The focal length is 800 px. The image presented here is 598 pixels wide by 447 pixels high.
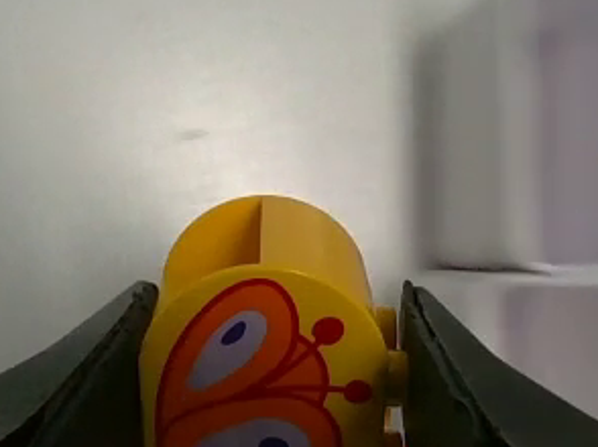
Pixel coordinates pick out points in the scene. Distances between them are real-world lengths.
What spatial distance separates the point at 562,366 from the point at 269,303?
0.149 m

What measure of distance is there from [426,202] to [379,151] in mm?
26

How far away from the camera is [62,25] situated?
27.3 centimetres

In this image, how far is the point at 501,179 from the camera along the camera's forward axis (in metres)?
0.232

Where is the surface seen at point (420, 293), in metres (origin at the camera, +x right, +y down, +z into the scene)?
(0.022, 0.013, 0.142)

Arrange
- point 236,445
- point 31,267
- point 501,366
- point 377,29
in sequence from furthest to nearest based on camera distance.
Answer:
point 377,29
point 31,267
point 236,445
point 501,366

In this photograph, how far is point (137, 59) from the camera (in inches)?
10.93

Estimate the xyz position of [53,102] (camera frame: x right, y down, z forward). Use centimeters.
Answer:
(-8.3, -4.1, 27.1)

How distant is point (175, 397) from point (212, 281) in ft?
0.065

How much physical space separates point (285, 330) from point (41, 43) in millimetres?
190

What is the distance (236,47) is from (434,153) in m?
0.080

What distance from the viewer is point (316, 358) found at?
0.401 ft

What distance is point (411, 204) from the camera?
29.5 centimetres

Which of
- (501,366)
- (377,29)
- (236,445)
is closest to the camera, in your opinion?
(501,366)

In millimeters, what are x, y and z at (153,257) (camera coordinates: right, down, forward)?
(-50, 11, 275)

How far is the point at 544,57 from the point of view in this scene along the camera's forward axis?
0.988 feet

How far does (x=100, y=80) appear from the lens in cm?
27.4

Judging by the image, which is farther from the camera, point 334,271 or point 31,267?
point 31,267

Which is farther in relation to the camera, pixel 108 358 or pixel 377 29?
pixel 377 29

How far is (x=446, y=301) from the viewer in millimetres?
239

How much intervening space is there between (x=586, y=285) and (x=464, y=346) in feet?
0.427

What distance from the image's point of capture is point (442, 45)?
0.281 meters

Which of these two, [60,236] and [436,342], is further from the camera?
[60,236]
